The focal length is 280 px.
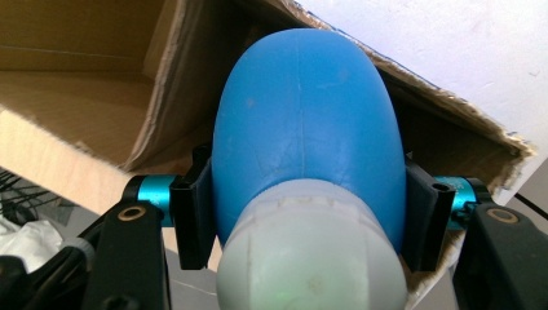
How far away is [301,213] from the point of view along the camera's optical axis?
0.059 metres

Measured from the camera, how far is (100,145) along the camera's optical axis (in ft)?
0.462

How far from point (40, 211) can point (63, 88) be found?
4.809ft

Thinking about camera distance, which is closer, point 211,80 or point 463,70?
point 211,80

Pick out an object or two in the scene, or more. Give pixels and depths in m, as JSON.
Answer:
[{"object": "pale cap", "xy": [310, 258], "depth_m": 0.052}, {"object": "blue bottle", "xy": [306, 129], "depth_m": 0.079}]

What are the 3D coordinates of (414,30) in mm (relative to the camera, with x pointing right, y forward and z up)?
(124, 247, 111)

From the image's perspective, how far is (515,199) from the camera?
0.919ft

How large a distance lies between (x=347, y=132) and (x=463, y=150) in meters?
0.108

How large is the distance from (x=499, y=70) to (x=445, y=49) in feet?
0.169

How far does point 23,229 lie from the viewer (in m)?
1.247

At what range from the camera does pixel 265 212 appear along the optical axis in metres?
0.061

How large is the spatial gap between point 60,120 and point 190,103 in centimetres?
6.8

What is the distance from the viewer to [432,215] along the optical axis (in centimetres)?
7.8

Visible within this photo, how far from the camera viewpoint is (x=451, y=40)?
9.65 inches

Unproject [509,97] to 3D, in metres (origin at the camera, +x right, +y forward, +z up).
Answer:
(0.214, 0.253, 0.052)

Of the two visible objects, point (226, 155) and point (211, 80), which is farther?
point (211, 80)

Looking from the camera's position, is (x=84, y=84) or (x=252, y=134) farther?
(x=84, y=84)

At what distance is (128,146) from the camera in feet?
0.501
